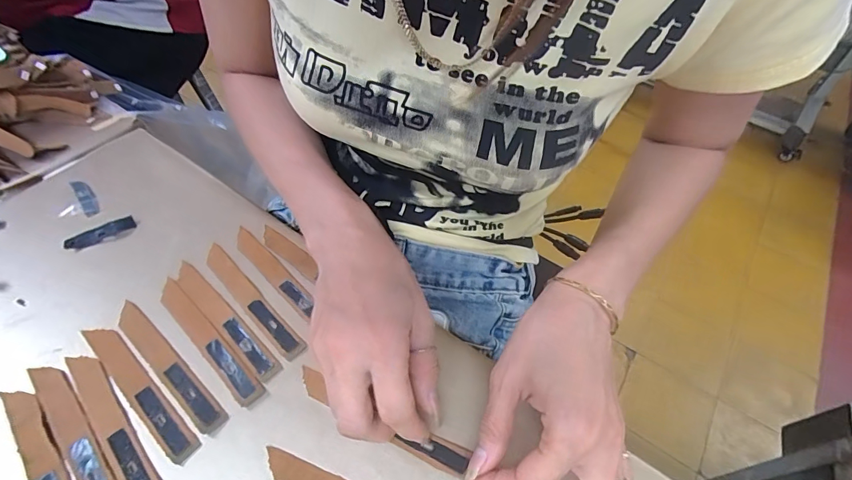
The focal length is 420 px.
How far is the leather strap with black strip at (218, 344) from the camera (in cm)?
29.9
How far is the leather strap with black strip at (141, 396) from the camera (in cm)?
27.9
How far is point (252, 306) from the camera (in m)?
0.32
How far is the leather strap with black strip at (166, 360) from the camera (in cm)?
28.6
